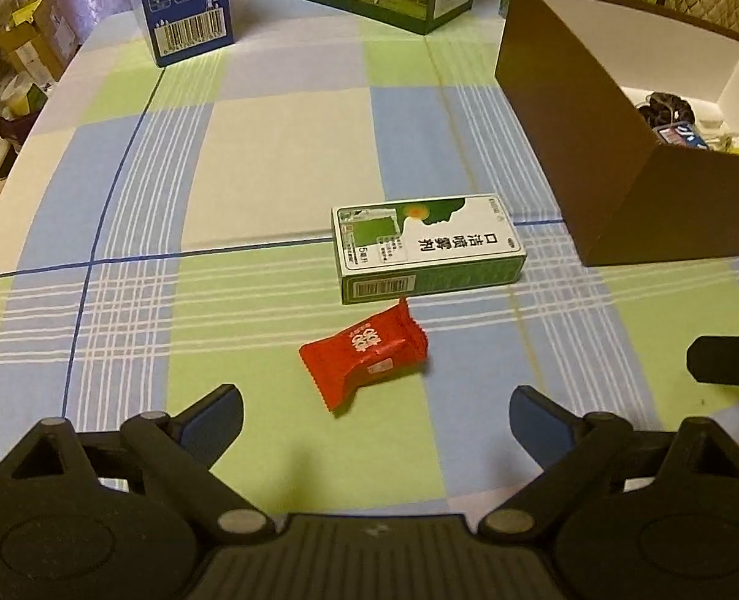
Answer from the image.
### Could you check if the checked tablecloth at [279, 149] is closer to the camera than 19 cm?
No

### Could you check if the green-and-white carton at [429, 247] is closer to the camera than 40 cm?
Yes

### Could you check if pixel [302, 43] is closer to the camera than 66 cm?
Yes

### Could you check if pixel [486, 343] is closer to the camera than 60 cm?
Yes

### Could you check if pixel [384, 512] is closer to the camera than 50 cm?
Yes

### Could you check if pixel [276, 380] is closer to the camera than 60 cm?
Yes

